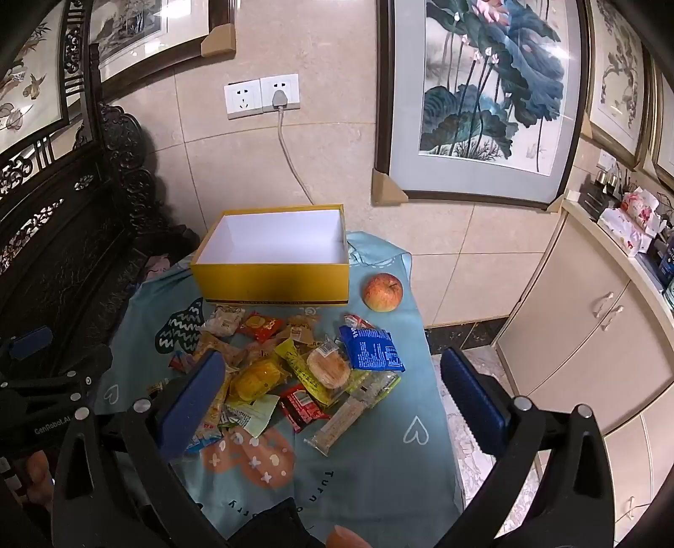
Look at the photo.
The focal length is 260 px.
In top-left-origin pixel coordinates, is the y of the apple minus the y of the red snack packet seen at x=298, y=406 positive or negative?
Negative
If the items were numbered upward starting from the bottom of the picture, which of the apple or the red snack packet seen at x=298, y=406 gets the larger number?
The apple
